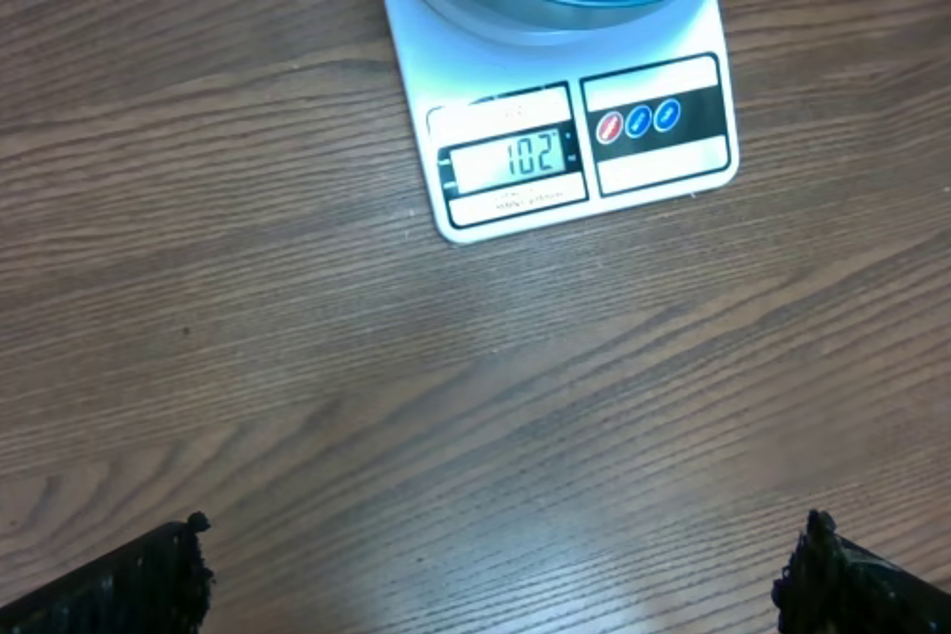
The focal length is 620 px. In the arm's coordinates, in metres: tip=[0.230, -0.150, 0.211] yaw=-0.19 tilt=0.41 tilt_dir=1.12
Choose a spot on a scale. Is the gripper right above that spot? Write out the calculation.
Scale: at (574, 125)
Spot straight below the gripper: (457, 381)
Gap right in the picture ≈ 0.054 m
Gap up in the picture ≈ 0.125 m
Picture right, in the arm's axes = (cos(yaw), sin(yaw)) = (cos(-0.19), sin(-0.19)) = (0.982, -0.189)
Picture up, in the arm's axes = (-sin(yaw), cos(yaw)) = (0.189, 0.982)
Move = gap right · picture right + gap up · picture up = 0.054 · (0.982, -0.189) + 0.125 · (0.189, 0.982) = (0.077, 0.113) m
Target = tip + move = (0.230, -0.150) + (0.077, 0.113) = (0.307, -0.037) m
Length of the move = √(0.077² + 0.113²) = 0.137 m
Lined up (within 0.02 m)? 0.137 ≥ 0.02, so no
